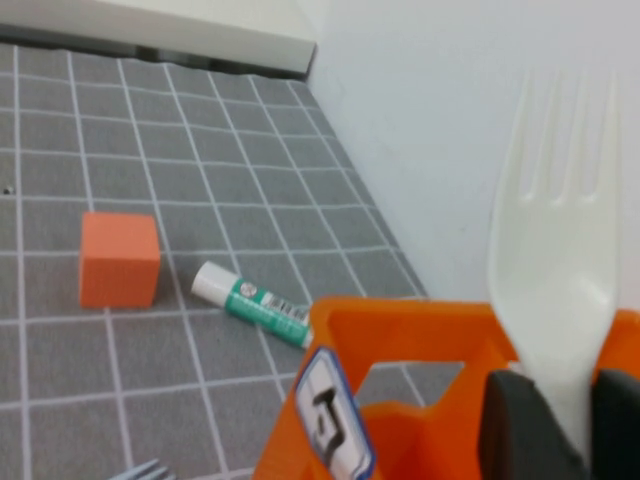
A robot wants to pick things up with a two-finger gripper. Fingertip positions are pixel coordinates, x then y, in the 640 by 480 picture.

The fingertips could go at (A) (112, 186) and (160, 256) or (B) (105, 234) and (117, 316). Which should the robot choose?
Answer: B

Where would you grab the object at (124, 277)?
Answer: [[54, 271], [169, 274]]

